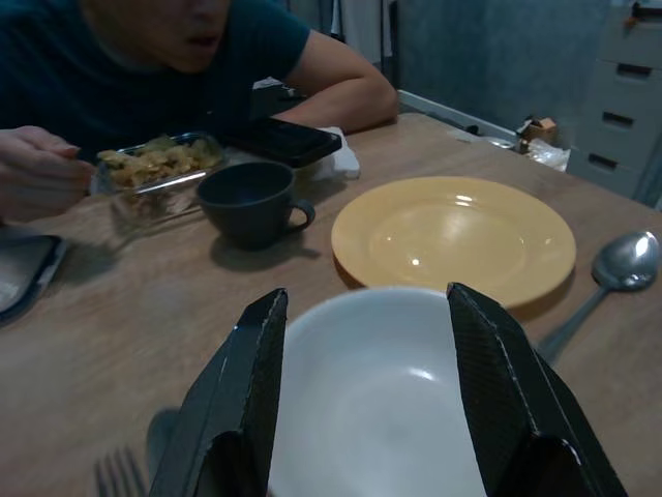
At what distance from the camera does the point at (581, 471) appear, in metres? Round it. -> 0.06
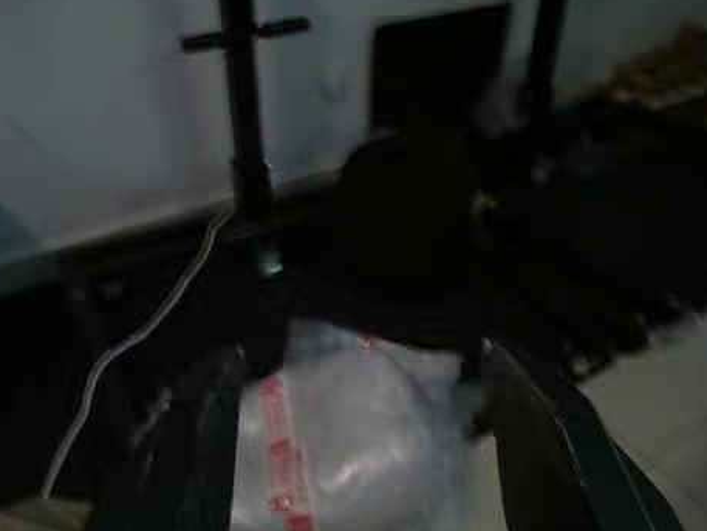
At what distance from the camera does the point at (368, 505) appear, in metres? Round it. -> 0.82
